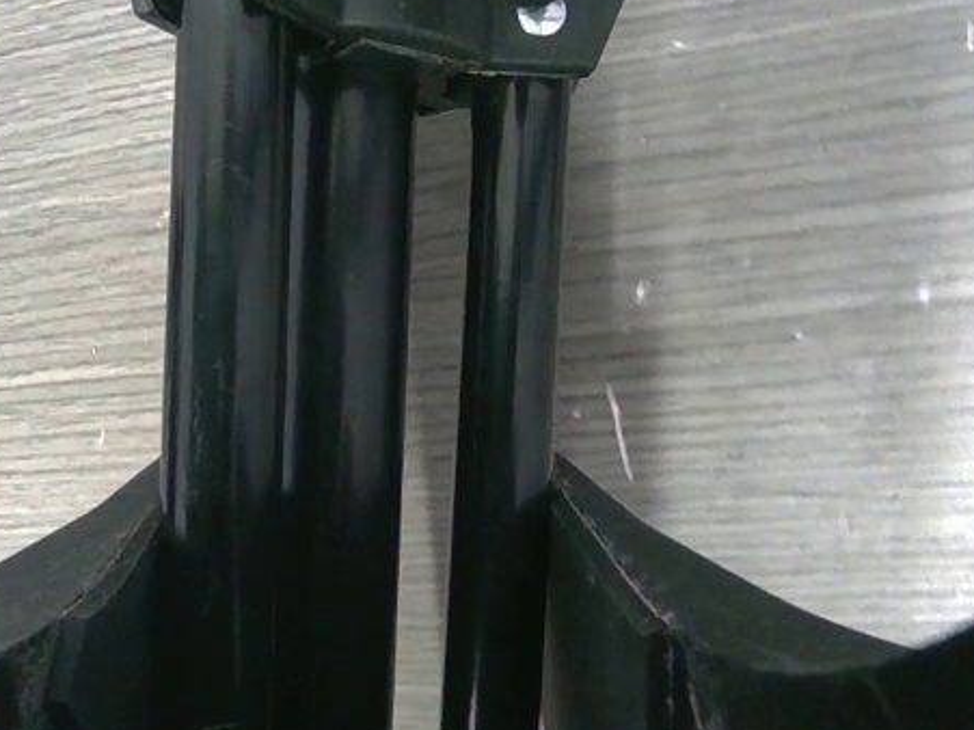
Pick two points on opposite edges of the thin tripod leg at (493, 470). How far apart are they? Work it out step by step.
Actual span ≈ 1.1 cm
Edge pixels: (456, 469), (549, 473)
Span in pixels = √((549 − 456)² + (473 − 469)²) = 93 px
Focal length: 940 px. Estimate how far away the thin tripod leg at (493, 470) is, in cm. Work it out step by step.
Depth = focal length × actual span / span in pixels = 940 × 1.1 / 93 = 11.1 cm
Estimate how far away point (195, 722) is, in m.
0.10
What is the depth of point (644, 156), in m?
0.16
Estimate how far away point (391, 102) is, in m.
0.11
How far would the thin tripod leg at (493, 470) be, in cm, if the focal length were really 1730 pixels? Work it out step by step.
Depth = focal length × actual span / span in pixels = 1730 × 1.1 / 93 = 20.5 cm
